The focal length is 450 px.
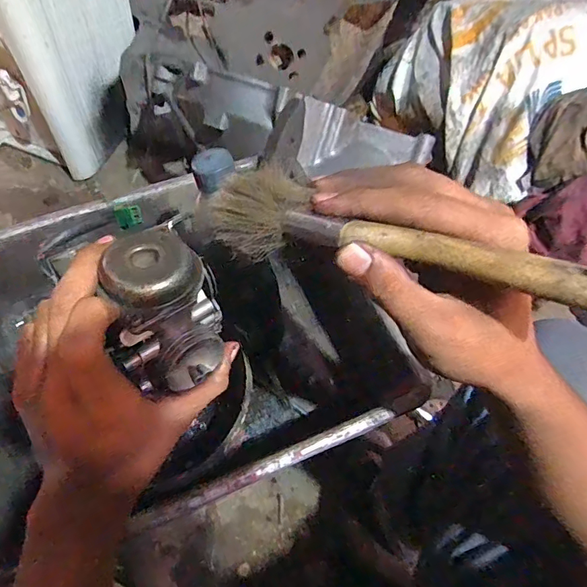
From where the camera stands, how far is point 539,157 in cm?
85.6

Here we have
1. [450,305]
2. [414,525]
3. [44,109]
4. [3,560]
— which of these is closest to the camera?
[450,305]

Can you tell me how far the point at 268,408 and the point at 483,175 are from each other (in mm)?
667

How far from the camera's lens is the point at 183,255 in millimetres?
236

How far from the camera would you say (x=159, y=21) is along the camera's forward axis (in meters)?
0.99

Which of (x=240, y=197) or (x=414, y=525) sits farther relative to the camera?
(x=414, y=525)

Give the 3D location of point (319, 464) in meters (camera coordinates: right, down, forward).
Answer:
(0.043, 0.311, 0.804)

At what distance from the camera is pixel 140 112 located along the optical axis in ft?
3.43

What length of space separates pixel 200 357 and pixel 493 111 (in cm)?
83.3

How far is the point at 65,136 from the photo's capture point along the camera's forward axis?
0.93m

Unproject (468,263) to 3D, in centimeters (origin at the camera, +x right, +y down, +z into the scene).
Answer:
(7.6, -1.2, 21.1)

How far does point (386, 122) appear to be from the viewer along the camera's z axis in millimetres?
1103

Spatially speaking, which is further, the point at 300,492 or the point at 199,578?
the point at 300,492

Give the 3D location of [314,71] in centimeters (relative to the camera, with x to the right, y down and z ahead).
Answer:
(4.0, -49.6, 107.7)

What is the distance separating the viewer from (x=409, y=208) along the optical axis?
0.723 feet

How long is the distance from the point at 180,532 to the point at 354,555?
11.60 inches

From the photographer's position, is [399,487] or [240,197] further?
[399,487]

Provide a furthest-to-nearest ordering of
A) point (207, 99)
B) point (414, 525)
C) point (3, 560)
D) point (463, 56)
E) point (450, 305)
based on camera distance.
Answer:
1. point (463, 56)
2. point (414, 525)
3. point (207, 99)
4. point (3, 560)
5. point (450, 305)

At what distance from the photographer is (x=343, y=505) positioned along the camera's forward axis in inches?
30.62

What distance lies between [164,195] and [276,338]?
199 millimetres

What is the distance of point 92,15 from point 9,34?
0.18 m

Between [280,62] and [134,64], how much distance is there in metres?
0.32

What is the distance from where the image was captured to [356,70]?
1.18 m
